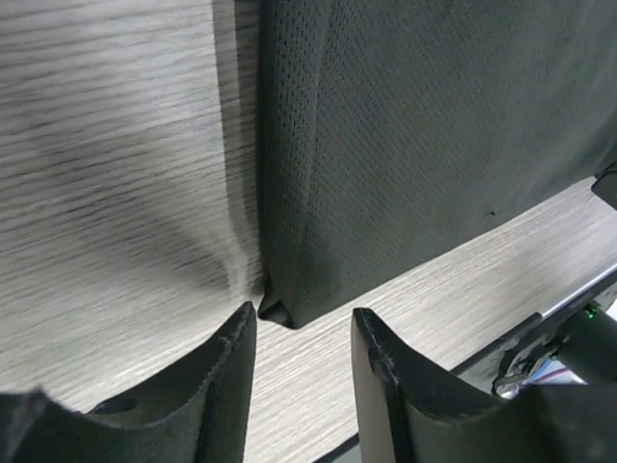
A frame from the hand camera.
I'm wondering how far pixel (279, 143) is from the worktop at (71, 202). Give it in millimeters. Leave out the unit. 49
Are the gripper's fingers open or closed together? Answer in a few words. Open, with a gap between
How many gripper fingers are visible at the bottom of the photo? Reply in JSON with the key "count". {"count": 2}
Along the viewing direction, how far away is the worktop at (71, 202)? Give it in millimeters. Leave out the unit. 105
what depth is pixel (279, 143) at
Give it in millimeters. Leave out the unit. 120
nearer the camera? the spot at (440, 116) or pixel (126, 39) pixel (126, 39)
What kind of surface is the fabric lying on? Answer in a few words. A pale wood-grain surface
